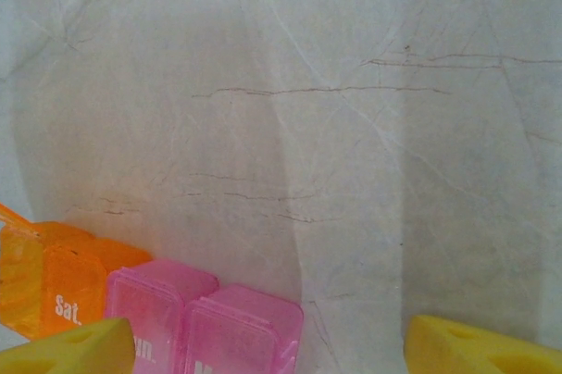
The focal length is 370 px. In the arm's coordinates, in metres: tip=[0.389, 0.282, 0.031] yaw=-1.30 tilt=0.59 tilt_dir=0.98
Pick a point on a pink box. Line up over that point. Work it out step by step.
Pink box: at (242, 331)
Going straight down, the gripper lands at: (267, 336)
Error right in the picture ~ -0.004 m
Error up in the picture ~ 0.002 m
Picture right, in the arm's axes = (cos(yaw), sin(yaw)) = (cos(-1.30), sin(-1.30)) = (0.267, -0.964)
Picture up, in the arm's axes = (-sin(yaw), cos(yaw)) = (0.964, 0.267)
Move = error right * picture right + error up * picture up = -0.004 * (0.267, -0.964) + 0.002 * (0.964, 0.267) = (0.001, 0.004) m
Target = tip + move = (0.389, 0.282) + (0.001, 0.004) = (0.390, 0.286) m
Distance to move = sqrt(0.001**2 + 0.004**2) = 0.004 m
Already lined up (within 0.02 m)? 0.004 < 0.02, so yes
